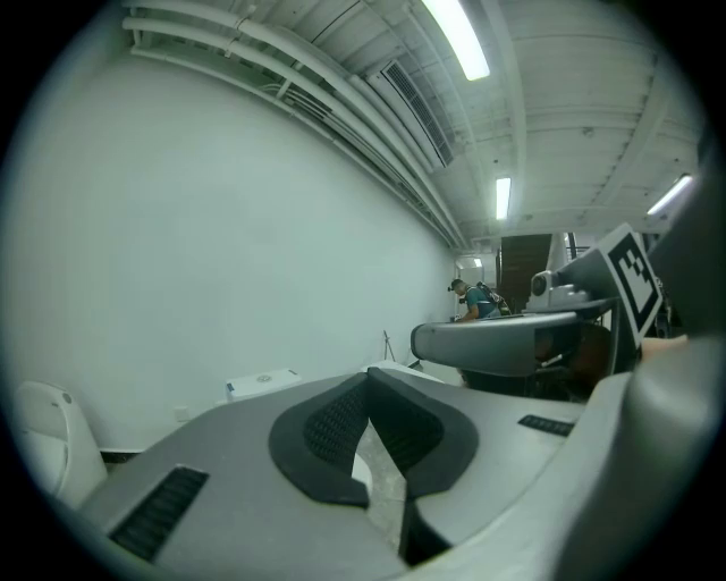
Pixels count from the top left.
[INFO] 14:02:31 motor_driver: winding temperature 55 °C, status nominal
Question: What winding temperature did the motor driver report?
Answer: The motor driver reported a winding temperature of 55 °C.

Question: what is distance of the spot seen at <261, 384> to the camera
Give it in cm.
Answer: 62.4 centimetres.

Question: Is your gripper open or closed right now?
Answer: It looks partly open, with a gap between the two dark fingers, though their tips are close together at the far end.

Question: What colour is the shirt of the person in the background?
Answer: The person's shirt is a teal green.

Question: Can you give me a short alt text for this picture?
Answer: Fisheye wrist view of an indoor workspace

